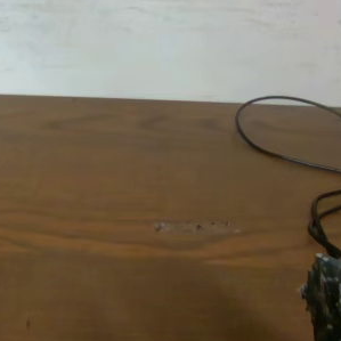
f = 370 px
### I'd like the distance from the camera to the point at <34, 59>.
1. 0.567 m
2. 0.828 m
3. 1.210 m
1. 0.567 m

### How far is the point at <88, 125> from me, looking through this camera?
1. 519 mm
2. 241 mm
1. 519 mm

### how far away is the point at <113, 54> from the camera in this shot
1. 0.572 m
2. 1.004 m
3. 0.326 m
1. 0.572 m

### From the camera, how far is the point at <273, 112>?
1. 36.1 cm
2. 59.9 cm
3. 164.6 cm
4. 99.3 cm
2. 59.9 cm

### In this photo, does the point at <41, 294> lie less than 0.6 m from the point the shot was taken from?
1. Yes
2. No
1. Yes

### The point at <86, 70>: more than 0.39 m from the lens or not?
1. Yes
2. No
1. Yes

